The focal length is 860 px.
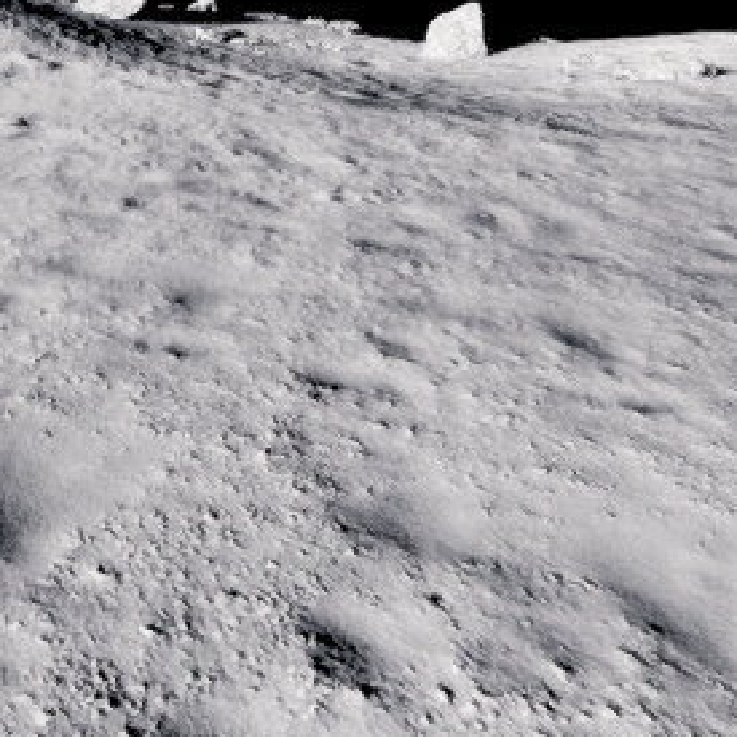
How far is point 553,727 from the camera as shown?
4.28 metres

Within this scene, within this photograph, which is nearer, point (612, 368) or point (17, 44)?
point (612, 368)

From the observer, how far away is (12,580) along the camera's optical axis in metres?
4.79

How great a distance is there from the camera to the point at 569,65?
32.0m

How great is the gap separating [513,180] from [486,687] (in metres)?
11.9

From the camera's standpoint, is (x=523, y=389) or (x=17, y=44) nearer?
(x=523, y=389)

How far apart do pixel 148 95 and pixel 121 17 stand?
58.8ft

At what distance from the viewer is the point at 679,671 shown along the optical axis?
474cm

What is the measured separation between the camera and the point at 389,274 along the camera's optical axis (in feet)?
33.9

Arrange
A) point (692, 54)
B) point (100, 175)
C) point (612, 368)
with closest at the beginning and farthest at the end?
1. point (612, 368)
2. point (100, 175)
3. point (692, 54)

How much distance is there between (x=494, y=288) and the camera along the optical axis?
1018 cm

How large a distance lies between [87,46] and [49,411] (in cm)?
2391

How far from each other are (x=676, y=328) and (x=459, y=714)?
6210mm

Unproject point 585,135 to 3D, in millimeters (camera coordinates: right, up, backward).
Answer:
(4894, 5374, -20168)

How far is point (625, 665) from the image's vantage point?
4.73m

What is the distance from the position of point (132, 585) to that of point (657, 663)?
2.94 metres

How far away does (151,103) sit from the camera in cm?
2042

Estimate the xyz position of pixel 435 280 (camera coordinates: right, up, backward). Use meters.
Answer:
(0.75, 1.06, -10.28)

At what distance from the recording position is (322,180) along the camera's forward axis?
14435 mm

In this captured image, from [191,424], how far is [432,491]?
6.44 ft

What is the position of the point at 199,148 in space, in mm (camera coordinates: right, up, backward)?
(-3288, 4226, -16210)

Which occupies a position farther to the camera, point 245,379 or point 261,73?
point 261,73

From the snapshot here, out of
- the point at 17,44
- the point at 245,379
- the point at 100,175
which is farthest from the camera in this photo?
the point at 17,44
